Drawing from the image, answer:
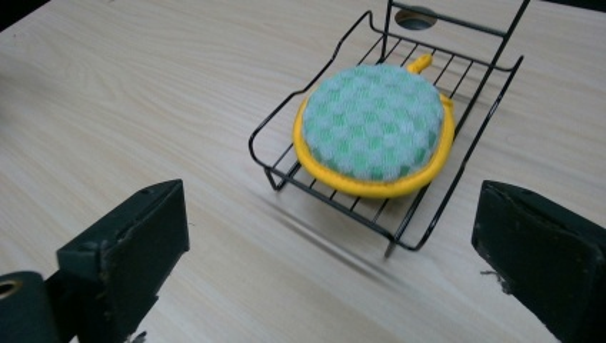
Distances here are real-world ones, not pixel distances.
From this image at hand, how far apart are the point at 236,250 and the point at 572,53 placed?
0.385 m

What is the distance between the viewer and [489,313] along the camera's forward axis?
0.685 ft

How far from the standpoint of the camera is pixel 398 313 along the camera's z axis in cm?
21.6

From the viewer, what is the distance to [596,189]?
0.243 metres

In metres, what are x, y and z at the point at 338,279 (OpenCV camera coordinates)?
(0.027, 0.081, 0.233)

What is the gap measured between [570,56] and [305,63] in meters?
0.275

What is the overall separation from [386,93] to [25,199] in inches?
14.15

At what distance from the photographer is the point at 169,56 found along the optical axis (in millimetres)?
400

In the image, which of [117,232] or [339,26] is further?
[339,26]

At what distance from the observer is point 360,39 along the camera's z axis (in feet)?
1.213

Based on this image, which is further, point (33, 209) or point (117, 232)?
point (33, 209)

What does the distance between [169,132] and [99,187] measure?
8.6 cm

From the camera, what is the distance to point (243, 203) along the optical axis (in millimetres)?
275

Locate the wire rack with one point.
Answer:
(430, 220)

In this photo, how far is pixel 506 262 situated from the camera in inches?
3.14

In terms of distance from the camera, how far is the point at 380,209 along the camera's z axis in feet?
0.831

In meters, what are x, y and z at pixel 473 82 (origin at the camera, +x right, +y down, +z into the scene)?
(0.174, -0.090, 0.314)

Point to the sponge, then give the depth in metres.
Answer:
(375, 129), 0.214 metres

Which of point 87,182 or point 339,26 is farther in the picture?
point 339,26
